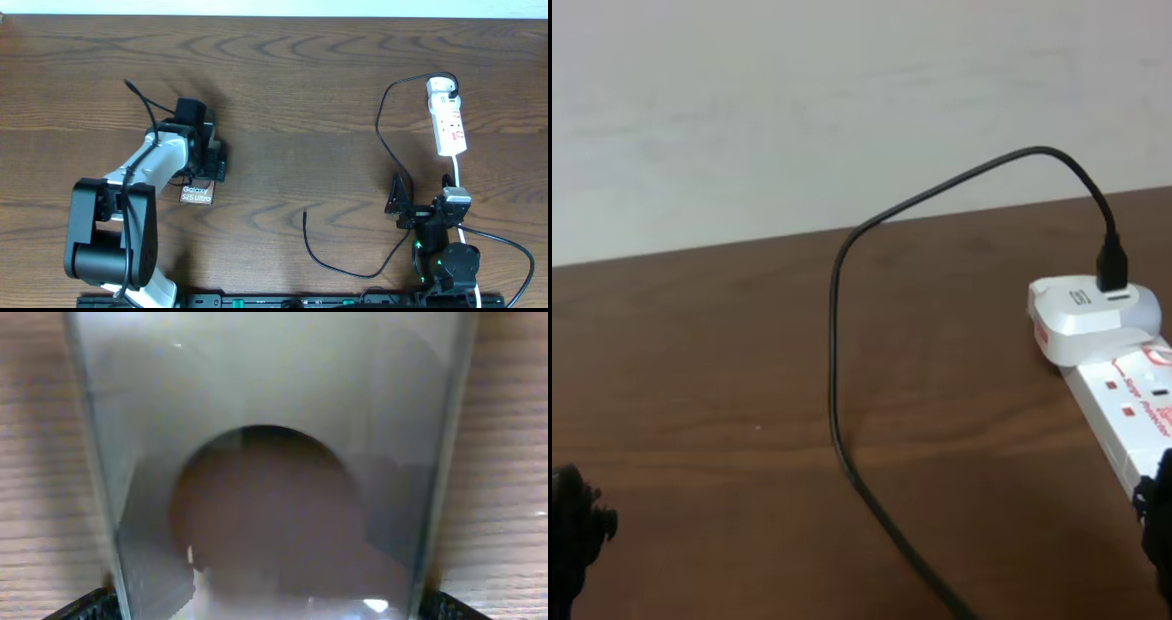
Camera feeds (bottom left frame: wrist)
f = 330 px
(1) Please tell me the depth of the phone near (269, 514) as seen from the camera.
(A) 0.085 meters
(B) 0.050 meters
Solution: A
(2) What lateral offset do the fingertips have to make up to be aligned with the phone near (269, 514)?
Solution: 0.002 meters left
(3) In the camera on the hand, the phone near (269, 514) is how much up or down from the gripper center line?
(A) 0.030 meters down
(B) 0.030 meters up
Solution: B
